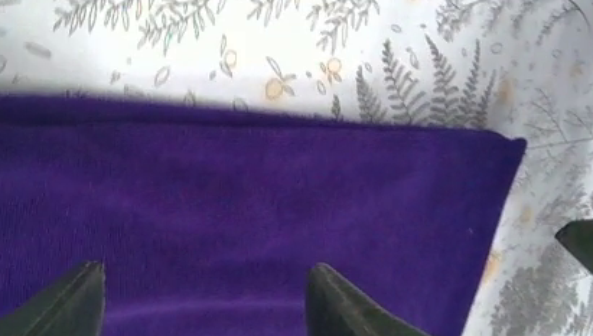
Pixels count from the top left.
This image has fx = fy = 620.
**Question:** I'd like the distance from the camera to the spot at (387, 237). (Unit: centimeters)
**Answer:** 32.8 cm

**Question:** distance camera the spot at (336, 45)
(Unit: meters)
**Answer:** 0.275 m

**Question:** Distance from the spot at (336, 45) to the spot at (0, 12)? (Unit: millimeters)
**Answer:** 144 mm

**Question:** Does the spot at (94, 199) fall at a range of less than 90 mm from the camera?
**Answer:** nope

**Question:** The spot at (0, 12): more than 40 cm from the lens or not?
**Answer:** nope

